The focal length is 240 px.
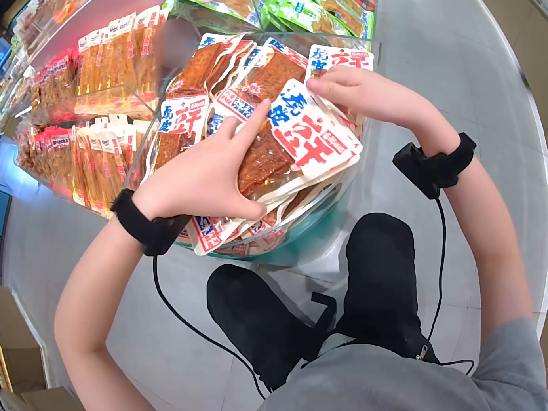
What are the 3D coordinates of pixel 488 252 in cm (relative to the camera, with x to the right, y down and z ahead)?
(22.7, 5.0, 18.0)

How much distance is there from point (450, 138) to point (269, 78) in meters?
0.231

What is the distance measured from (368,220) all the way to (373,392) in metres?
0.399

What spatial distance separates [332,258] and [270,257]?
21.7cm

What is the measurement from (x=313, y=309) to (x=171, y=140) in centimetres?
67.6

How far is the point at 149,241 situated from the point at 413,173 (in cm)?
28.2

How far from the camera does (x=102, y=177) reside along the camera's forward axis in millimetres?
359

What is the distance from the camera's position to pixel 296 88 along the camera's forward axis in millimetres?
238

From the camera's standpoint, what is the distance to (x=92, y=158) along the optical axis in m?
0.357

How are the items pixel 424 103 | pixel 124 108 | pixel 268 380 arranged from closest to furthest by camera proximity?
pixel 424 103, pixel 124 108, pixel 268 380

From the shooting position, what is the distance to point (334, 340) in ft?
1.380

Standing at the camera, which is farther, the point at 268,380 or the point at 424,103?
the point at 268,380

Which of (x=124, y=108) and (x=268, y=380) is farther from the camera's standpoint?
(x=268, y=380)

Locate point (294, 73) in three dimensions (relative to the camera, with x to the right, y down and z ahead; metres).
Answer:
(0.026, -0.186, 0.307)

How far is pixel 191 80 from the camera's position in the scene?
0.991ft

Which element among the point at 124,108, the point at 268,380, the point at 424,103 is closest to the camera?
the point at 424,103

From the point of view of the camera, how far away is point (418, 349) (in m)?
0.325

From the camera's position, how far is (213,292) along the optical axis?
52.2 cm

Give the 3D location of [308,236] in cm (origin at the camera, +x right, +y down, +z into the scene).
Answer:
(10.7, 9.7, 75.8)

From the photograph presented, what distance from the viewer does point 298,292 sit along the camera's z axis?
0.776 metres

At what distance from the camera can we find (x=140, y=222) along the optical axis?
0.171 metres

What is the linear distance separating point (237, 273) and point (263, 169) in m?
0.375
